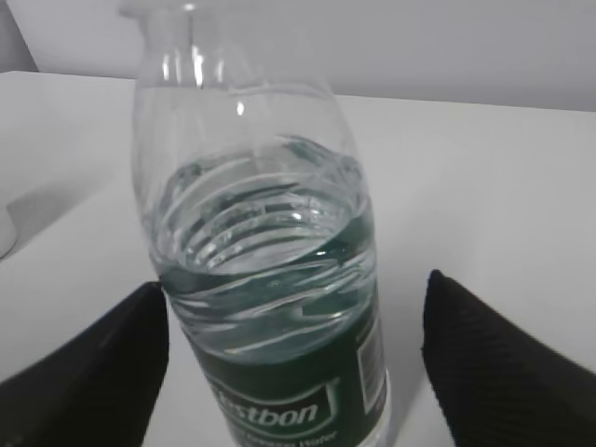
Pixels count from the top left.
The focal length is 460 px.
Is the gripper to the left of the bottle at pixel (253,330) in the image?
no

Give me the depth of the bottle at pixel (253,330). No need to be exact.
11 cm

